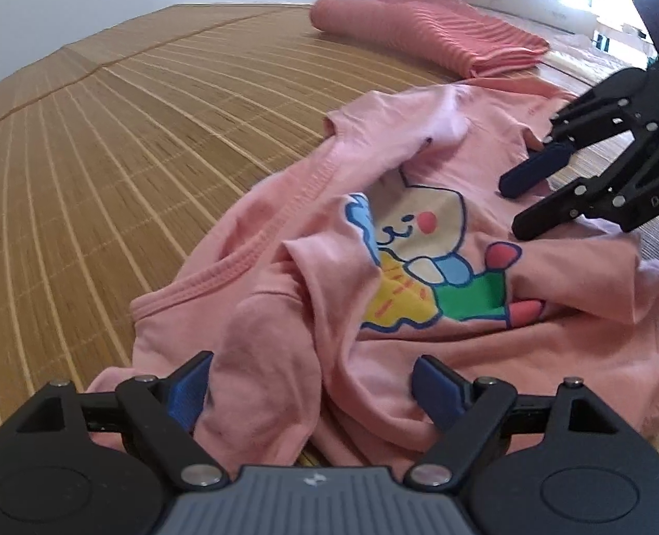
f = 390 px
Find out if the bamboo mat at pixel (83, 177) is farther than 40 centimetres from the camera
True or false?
False.

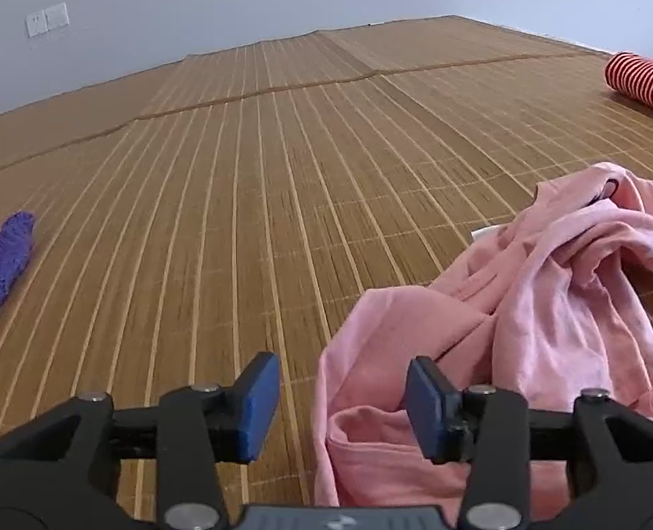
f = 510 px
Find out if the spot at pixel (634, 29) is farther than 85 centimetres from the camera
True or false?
True.

